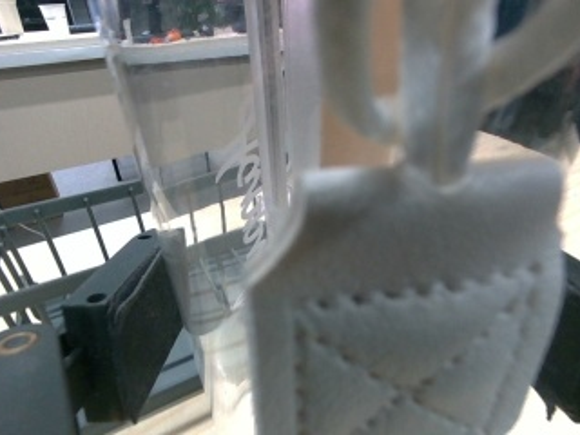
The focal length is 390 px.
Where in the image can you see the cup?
[194,144]

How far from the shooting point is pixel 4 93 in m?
1.225

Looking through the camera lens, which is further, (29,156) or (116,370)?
(29,156)

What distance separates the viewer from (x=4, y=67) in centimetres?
119.5

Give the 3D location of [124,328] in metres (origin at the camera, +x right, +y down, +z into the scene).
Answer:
(-0.029, 0.019, 0.069)

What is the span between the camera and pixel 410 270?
0.052 metres

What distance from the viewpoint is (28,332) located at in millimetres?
65

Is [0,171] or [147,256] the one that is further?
[0,171]

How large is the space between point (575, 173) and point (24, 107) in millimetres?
1466

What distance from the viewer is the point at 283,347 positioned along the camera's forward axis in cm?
5.4

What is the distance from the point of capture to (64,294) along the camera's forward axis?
0.174 metres

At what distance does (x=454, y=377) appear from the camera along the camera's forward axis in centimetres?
5.8

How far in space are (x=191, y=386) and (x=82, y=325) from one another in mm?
189

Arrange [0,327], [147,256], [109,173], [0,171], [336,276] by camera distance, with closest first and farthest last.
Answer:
[336,276], [147,256], [0,327], [0,171], [109,173]

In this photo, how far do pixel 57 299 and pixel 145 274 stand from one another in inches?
8.61

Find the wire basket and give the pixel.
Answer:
[31,263]

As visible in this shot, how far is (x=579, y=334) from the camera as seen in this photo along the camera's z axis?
66 mm

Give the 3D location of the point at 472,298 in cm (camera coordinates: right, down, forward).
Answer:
(2.5, 1.1, 5.4)

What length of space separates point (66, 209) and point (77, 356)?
0.676 ft
